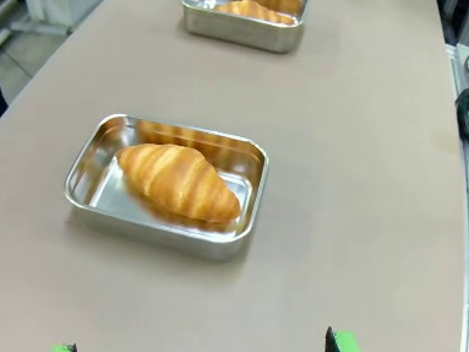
the croissant at (173, 174) overall length: 14 centimetres
depth at the croissant at (173, 174): 44 centimetres
the croissant at (173, 174) width estimate: 7 centimetres
